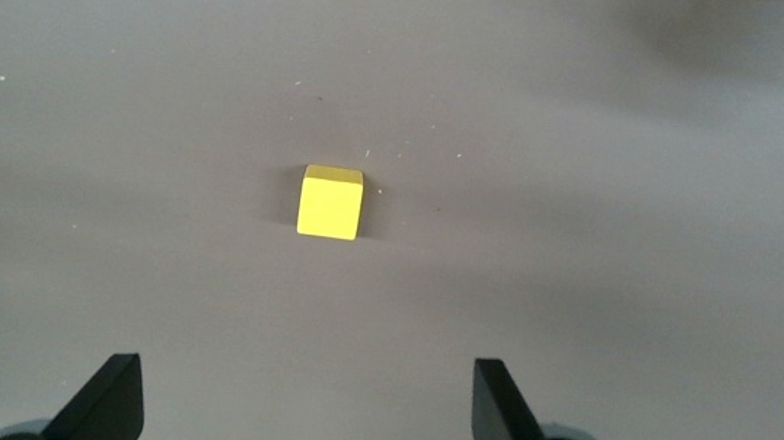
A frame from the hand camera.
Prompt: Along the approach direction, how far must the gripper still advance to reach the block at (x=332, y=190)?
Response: 30.5 cm

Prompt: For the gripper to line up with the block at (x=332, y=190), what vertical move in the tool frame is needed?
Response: up by 0.5 cm

